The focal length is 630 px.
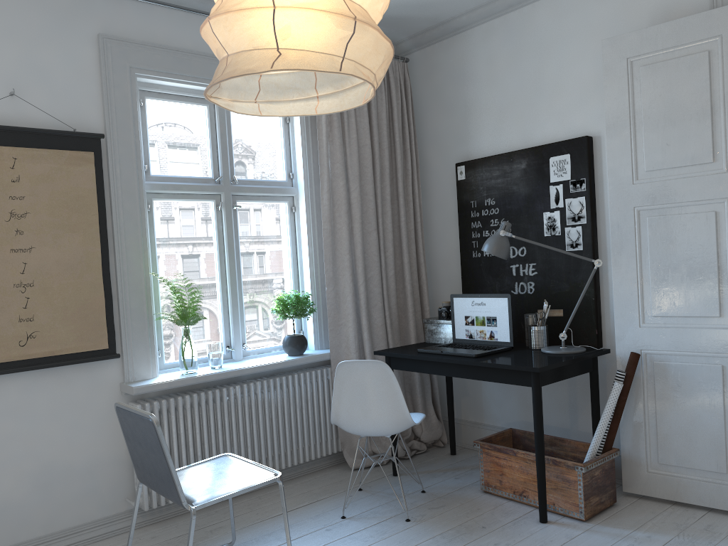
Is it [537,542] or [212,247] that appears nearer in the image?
[537,542]

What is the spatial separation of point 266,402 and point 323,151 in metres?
1.53

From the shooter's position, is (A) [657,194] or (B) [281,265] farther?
(B) [281,265]

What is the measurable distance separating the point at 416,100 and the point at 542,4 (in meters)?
1.08

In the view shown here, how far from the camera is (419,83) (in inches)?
174

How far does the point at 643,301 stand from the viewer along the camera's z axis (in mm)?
3159

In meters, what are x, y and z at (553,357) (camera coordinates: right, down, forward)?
(0.95, 0.37, 3.16)

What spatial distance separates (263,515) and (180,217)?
5.60ft

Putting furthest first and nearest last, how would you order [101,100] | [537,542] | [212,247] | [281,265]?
[281,265]
[212,247]
[101,100]
[537,542]

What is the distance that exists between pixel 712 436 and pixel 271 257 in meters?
2.61

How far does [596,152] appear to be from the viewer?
3.45 m

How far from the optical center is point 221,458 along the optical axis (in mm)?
2810

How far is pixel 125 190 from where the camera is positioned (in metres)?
3.26

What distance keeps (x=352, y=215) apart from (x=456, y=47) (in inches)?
52.3

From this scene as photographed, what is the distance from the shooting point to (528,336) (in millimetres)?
3510

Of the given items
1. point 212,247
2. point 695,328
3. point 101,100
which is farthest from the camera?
point 212,247

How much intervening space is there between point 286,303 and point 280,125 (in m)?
1.16

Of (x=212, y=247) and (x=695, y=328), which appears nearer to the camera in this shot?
(x=695, y=328)

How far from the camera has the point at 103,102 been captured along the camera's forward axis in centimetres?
320

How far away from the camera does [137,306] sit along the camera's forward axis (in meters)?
3.30

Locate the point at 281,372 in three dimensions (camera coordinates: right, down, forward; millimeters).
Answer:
(-511, 544, 3886)

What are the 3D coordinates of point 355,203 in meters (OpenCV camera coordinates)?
(-0.05, -0.51, 3.94)

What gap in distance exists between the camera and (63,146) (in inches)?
120
